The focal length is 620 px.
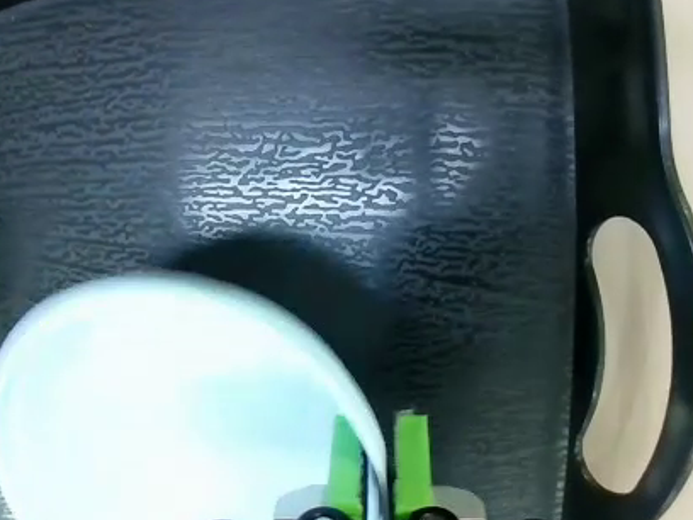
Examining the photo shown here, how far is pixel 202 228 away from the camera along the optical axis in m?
0.184

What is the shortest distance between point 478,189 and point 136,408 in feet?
0.368

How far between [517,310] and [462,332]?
1.7cm

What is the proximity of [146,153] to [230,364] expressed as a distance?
0.074m

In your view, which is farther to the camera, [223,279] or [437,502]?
[223,279]

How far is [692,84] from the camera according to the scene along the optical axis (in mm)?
154

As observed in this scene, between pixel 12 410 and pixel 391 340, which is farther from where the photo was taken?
pixel 391 340

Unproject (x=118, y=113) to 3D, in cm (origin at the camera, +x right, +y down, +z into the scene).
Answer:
(-7.1, -4.6, 18.0)

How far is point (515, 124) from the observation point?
0.536 ft

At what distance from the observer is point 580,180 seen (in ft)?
0.535

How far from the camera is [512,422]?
0.601 feet

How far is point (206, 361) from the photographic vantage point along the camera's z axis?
5.96 inches

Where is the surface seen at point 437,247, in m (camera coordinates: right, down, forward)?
(0.026, -0.004, 0.175)

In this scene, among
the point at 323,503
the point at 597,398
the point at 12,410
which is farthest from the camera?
the point at 597,398

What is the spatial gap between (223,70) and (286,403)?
0.314 ft

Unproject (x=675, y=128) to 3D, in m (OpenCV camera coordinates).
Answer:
(0.095, -0.039, 0.158)

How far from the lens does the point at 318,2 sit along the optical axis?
16.3 centimetres

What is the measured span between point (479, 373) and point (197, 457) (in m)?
0.087

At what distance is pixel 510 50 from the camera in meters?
0.158

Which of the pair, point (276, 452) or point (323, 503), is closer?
point (323, 503)

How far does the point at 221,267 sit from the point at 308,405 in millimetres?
57

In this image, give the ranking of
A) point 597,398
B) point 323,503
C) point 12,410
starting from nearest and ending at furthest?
point 323,503
point 12,410
point 597,398

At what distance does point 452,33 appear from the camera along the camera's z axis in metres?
0.160
